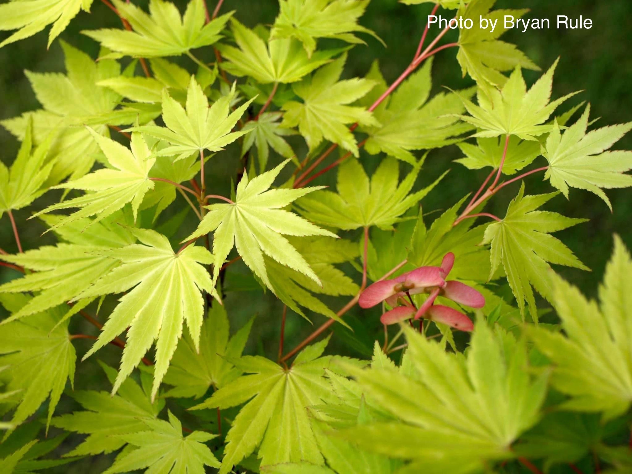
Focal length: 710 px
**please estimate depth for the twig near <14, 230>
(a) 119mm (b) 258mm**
(b)

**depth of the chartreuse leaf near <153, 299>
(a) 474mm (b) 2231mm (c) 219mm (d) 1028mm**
(c)

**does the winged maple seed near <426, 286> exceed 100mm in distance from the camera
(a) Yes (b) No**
(a)

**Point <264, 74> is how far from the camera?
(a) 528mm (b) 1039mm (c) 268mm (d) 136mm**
(c)

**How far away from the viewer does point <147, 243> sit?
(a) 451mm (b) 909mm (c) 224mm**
(c)

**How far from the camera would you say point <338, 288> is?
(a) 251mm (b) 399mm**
(a)

